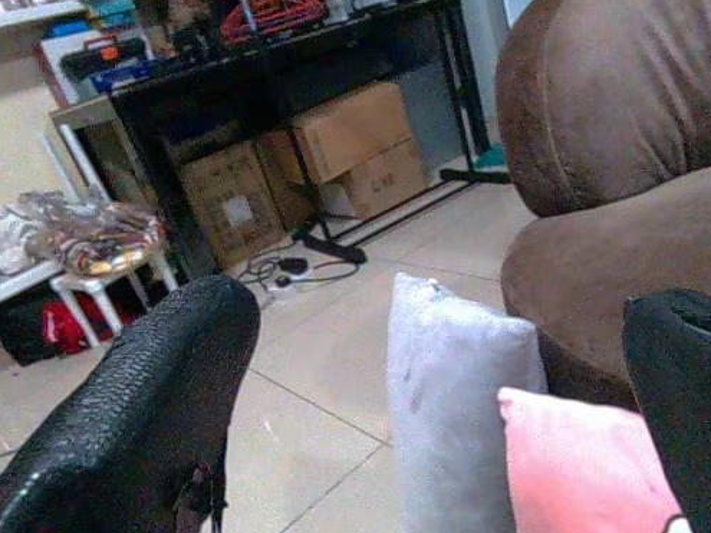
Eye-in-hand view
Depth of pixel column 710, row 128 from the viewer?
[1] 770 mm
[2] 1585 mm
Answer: 1
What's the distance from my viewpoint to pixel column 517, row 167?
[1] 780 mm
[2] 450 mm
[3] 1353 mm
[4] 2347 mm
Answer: 1
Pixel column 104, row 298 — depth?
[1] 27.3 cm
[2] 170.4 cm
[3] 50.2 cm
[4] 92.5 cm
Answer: 2
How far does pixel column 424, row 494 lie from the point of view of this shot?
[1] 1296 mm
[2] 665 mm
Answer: 2
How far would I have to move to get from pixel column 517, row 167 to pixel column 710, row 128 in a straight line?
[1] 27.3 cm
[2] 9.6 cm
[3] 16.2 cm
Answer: 1
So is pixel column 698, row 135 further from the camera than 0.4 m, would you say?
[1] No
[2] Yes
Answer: 2
